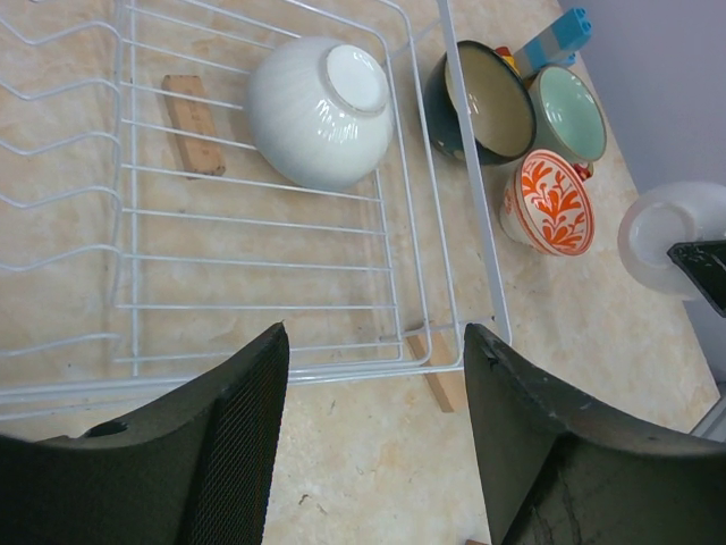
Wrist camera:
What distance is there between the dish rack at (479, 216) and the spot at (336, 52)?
14.9 centimeters
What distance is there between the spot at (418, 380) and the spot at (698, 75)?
60.9 centimeters
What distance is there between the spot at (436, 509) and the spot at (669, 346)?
44.7 centimeters
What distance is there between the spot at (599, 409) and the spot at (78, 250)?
30.8 centimeters
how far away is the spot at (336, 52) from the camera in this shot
Roughly 33.5 centimeters.
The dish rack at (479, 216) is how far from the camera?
Maybe 34.2 centimeters.
